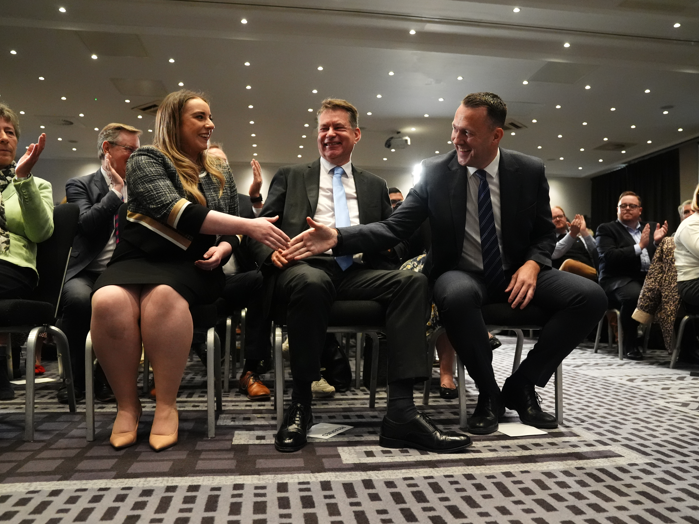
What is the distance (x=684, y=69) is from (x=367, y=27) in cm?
465

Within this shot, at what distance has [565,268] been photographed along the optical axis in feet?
14.1

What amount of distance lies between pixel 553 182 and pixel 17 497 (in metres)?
15.6

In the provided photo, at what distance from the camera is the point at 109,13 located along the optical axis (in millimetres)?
6131

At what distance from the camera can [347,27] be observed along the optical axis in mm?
6529

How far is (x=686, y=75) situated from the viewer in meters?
7.50

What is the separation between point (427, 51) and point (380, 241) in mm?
5690

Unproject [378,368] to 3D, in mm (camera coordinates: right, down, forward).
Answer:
(140, 514, 2497)

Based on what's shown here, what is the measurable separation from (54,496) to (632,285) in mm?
3918

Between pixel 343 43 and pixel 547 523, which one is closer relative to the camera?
pixel 547 523

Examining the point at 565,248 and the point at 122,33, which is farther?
the point at 122,33

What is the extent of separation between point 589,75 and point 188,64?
231 inches

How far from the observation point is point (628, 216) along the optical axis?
168 inches

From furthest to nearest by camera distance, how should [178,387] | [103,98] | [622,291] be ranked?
[103,98] → [622,291] → [178,387]

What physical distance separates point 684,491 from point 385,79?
24.8 ft

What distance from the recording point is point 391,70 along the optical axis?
7.62 metres

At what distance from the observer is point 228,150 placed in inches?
500

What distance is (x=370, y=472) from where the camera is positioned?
54.8 inches

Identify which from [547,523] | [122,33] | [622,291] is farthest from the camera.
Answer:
[122,33]

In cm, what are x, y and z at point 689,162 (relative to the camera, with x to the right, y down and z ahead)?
(765, -225, 1138)

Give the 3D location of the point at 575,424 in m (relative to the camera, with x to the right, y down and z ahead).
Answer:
(0.84, 0.60, 1.89)

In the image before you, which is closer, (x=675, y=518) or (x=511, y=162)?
(x=675, y=518)

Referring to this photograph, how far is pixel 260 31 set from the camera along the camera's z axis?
6.46 m
